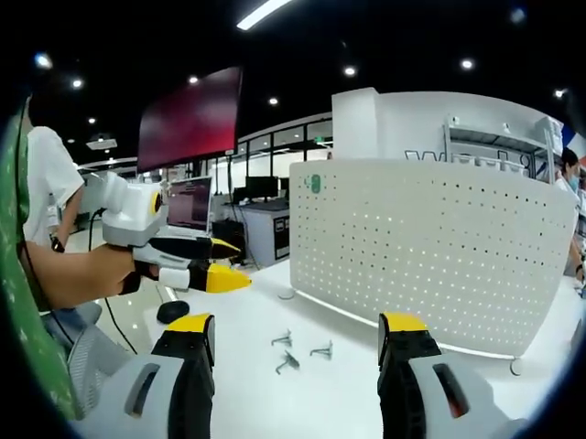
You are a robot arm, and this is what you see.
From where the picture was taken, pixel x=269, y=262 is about 8.0 feet away.
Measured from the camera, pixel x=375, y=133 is 7.3 feet away.
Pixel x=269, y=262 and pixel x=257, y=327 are 6.8 feet apart.
